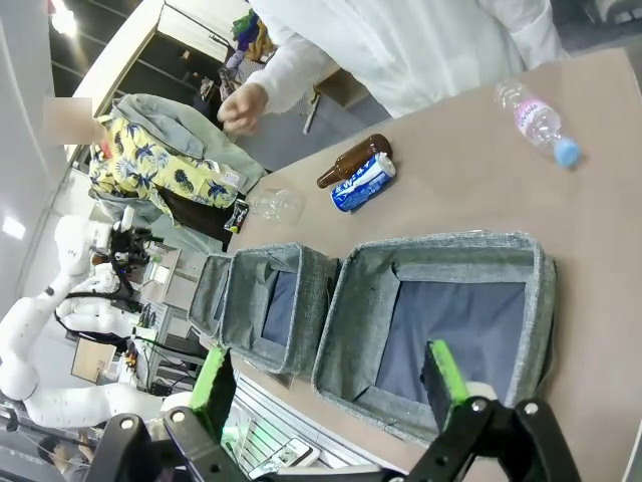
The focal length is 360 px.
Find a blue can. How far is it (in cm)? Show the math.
Pixel: (377, 171)
Edges: (355, 173), (373, 195)
Size in the image = sqrt((373 - 355)^2 + (195 - 173)^2) = 28 px
True size ≈ 5.1 cm
Depth = focal length * true size / size in the image = 360 * 5.1 / 28 = 65.6 cm
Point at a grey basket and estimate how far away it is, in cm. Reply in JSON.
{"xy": [477, 256], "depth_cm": 40.3}
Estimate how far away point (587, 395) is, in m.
0.263
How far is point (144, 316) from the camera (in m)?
2.678
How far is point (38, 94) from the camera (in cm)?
254.5
